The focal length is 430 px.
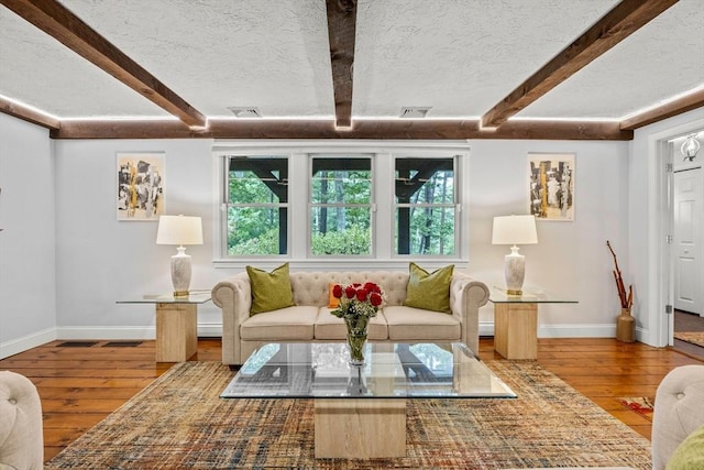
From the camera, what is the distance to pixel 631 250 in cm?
476

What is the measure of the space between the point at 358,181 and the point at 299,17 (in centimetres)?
255

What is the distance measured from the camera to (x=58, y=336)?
4.73 meters

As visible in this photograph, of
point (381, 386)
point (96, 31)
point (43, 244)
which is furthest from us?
point (43, 244)

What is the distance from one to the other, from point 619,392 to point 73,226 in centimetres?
549

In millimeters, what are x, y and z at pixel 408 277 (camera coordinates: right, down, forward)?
(574, 435, 4312)

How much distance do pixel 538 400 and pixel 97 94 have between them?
4.43 meters

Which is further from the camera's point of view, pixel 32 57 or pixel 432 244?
pixel 432 244

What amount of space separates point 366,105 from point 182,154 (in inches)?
84.9

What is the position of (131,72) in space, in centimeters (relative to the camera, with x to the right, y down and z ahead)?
(-157, -116, 304)

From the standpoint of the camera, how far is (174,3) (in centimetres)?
231

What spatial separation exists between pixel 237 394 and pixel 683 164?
23.6 feet

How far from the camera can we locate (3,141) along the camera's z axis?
13.3ft

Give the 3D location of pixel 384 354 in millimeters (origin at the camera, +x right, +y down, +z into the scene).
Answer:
(211, 780, 2768)

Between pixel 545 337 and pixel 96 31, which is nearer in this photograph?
pixel 96 31

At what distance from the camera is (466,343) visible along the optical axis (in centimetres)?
366

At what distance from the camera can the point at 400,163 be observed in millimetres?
4895

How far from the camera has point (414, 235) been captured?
4.91 m

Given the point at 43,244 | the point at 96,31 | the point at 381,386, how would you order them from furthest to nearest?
1. the point at 43,244
2. the point at 96,31
3. the point at 381,386

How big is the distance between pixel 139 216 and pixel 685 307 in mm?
7595

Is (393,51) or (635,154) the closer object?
(393,51)

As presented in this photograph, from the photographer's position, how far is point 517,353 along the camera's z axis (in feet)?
13.1

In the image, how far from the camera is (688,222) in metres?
6.29
